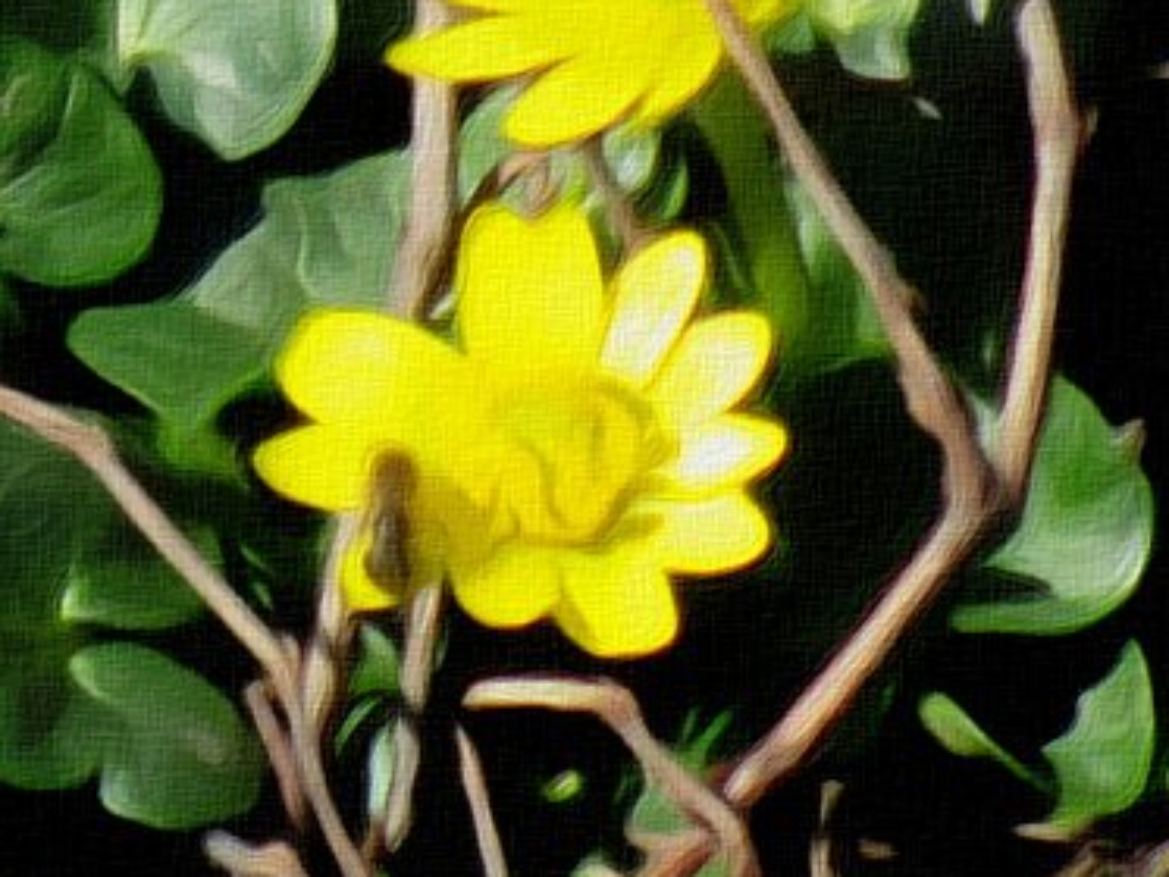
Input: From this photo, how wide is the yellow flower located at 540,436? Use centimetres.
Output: 2.7 cm
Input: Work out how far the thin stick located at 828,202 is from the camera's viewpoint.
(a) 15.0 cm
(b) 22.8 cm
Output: (b) 22.8 cm
